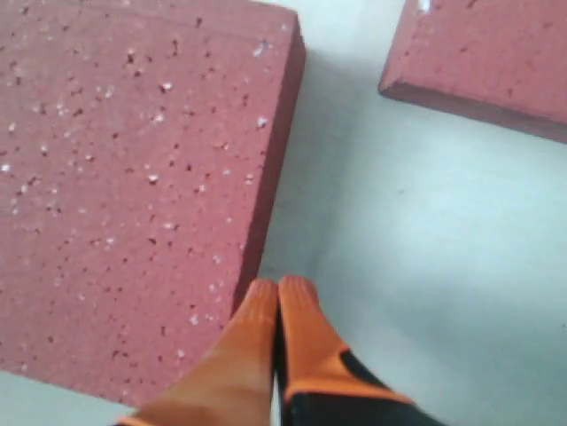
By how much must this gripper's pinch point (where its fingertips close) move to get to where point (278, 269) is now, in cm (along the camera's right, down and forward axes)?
(-0.1, -0.3, 5.0)

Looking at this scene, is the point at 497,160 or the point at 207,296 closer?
the point at 207,296

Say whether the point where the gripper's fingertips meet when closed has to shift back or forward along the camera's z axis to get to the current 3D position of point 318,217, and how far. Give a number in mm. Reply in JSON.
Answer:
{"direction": "forward", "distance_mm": 46}

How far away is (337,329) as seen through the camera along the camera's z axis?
0.171 meters

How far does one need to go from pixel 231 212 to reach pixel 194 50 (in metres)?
0.044

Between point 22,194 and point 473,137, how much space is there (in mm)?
147

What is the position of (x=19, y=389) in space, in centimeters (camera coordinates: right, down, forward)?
(-11.2, 8.3, 18.8)

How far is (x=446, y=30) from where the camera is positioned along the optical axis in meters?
0.108

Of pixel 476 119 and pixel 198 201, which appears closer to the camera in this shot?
pixel 198 201

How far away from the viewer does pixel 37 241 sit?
4.99 inches

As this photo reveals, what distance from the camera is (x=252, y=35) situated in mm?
113

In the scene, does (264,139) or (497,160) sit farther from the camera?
(497,160)

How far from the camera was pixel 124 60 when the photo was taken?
117 millimetres

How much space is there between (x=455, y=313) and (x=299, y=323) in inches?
3.92

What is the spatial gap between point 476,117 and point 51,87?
0.428 feet

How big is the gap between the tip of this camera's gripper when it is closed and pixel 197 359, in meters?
0.029

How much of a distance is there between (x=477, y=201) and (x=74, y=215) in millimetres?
134

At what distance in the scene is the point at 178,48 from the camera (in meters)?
0.116

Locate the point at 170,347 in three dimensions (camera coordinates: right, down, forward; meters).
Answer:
(-0.032, 0.044, 0.127)

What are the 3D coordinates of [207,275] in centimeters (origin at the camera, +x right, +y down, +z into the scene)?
(-2.1, 2.3, 12.3)

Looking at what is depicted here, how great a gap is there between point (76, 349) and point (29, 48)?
86 mm

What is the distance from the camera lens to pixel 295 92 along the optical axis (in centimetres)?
15.1

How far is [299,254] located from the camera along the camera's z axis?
0.553 feet

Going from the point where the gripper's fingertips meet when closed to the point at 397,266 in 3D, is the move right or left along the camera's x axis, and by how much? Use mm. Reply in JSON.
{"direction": "right", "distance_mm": 44}

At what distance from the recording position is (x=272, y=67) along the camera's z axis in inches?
4.46
